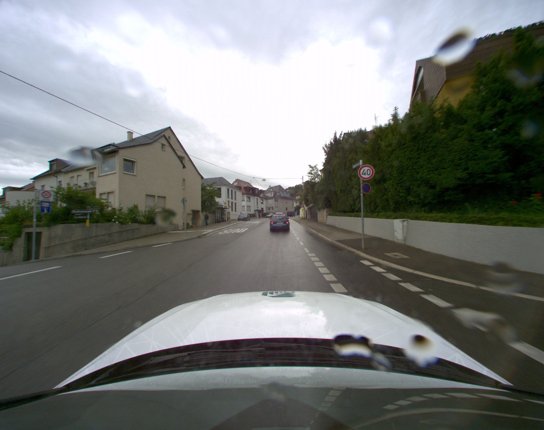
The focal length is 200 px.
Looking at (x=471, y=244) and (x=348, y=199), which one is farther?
(x=348, y=199)

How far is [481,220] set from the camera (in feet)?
19.5

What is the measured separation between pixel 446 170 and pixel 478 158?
88 cm

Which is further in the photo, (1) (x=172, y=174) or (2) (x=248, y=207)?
(2) (x=248, y=207)

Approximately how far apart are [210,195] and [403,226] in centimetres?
2997

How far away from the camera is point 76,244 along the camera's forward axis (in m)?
13.0

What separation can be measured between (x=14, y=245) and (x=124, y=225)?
9228 mm

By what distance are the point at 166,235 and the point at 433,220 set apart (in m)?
17.7

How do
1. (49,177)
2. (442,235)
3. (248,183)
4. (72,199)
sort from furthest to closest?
(248,183), (49,177), (72,199), (442,235)

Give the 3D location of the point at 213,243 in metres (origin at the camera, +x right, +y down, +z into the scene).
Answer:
(-3.42, 1.58, 11.20)

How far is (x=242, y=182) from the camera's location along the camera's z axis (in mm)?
69370

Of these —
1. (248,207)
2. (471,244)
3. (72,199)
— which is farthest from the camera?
(248,207)

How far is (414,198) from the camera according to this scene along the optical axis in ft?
28.8

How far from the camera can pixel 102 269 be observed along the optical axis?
6.35 meters

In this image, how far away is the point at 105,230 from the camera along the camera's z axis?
13.7 meters

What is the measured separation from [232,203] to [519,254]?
48598 mm

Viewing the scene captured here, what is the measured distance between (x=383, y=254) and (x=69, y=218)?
18.5m

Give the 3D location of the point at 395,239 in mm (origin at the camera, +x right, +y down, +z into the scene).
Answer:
(5230, 1092, 8886)

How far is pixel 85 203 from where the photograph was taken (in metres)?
14.1

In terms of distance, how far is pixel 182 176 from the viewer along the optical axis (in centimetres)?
2564

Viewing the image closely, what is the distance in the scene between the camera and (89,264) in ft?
23.5

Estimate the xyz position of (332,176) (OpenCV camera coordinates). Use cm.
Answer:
(526, -342, 1891)

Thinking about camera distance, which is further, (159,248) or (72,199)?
(72,199)
